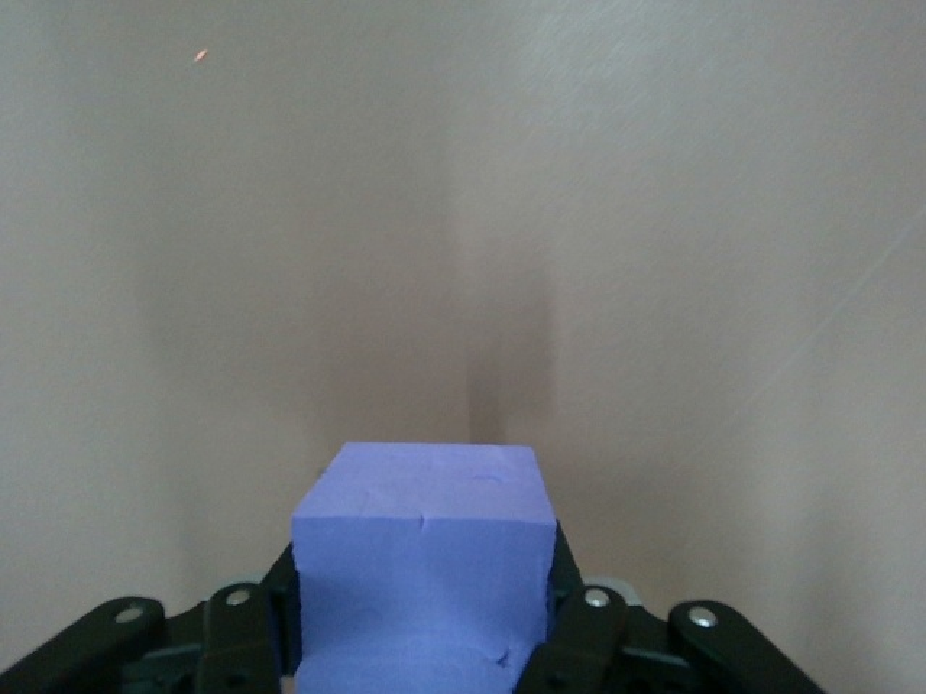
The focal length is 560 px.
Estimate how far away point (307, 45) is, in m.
0.193
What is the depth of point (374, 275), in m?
0.204
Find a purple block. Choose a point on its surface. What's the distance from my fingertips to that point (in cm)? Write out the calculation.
Where the fingertips would meet: at (432, 565), depth ~ 16.4 cm
Purple block: at (423, 541), depth ~ 12.3 cm
Forward = object depth - fingertip depth = 12.3 - 16.4 = -4.1 cm
Right of the fingertips ~ 0.1 cm
Down from the fingertips ~ -2.1 cm
Straight-line distance = sqrt(forward**2 + right**2 + down**2) = sqrt((-4.1)**2 + 0.1**2 + (-2.1)**2) = 4.6 cm
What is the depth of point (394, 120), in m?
0.196
